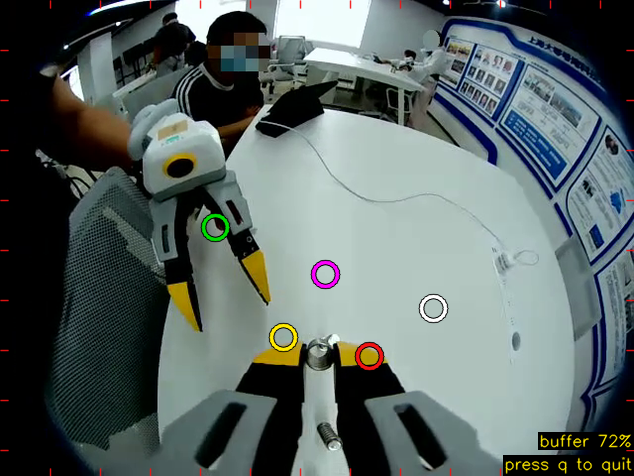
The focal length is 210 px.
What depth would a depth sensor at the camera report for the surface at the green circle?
The surface at the green circle appears at a camera distance of 285mm.

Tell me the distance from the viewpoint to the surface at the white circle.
The surface at the white circle is at a depth of 265mm.

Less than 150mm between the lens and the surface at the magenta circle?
No.

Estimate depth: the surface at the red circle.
The surface at the red circle lies at roughly 83mm from the camera.

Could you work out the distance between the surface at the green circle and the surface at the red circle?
The Euclidean distance from the surface at the green circle to the surface at the red circle measures 281mm.

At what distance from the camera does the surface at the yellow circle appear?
The camera sees the surface at the yellow circle at a depth of 222mm.

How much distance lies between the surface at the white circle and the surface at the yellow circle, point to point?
Straight-line distance, the surface at the white circle to the surface at the yellow circle: 212mm.

